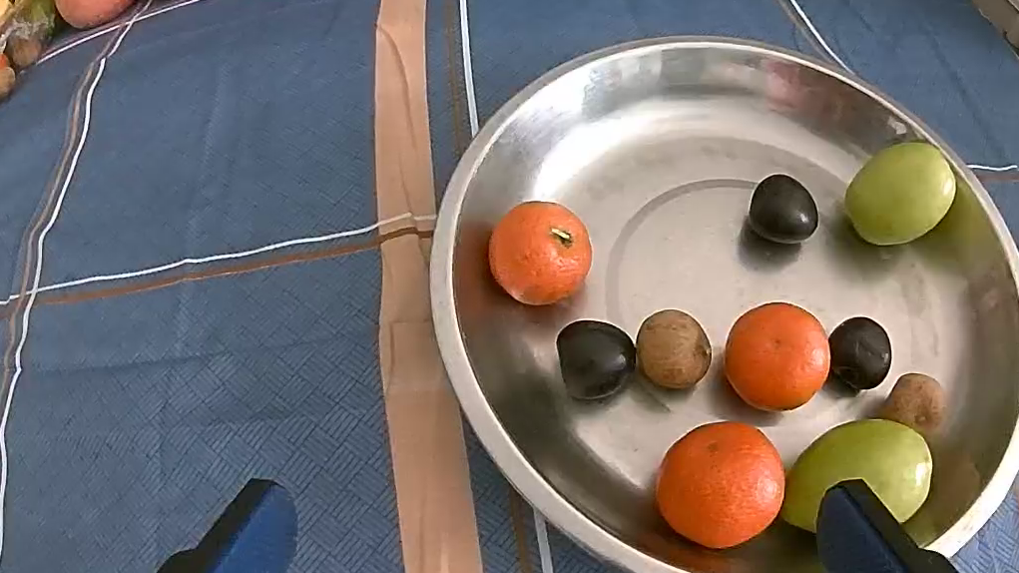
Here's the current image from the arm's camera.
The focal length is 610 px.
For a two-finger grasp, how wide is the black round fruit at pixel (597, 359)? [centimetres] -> 2.5
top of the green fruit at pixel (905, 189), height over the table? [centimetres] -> 4.1
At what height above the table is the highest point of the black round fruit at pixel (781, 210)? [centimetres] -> 2.0
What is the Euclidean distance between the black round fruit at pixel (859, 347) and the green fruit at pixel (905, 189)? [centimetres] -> 7.1
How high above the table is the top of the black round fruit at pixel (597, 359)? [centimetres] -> 1.7
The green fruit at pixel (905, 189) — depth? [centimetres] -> 21.3
